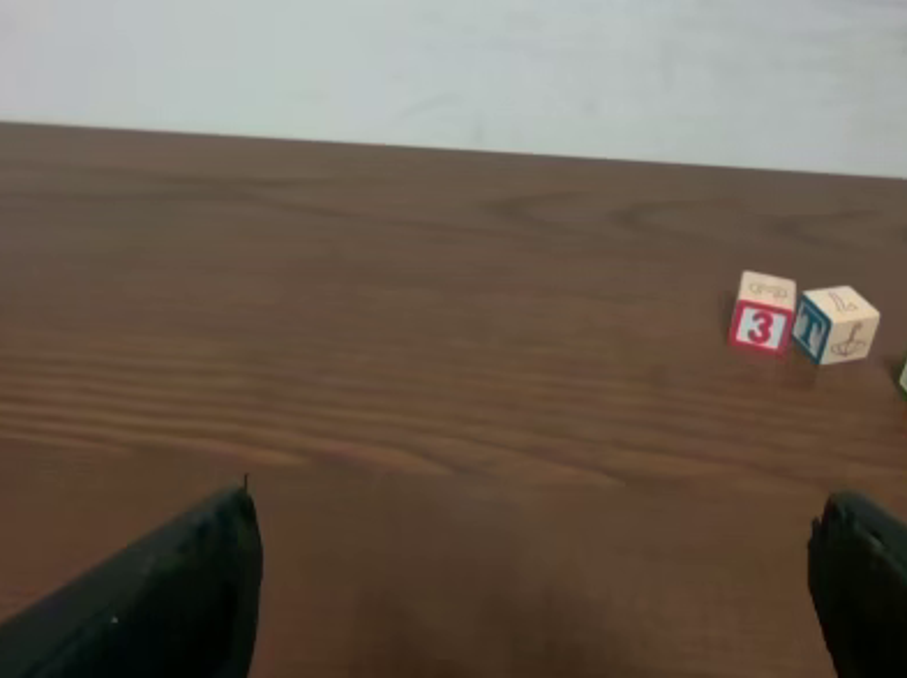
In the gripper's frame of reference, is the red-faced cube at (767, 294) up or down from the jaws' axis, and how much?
down 11.9 cm
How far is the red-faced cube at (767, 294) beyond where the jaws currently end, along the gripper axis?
28.4 cm
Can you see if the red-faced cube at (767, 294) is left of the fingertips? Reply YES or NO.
NO
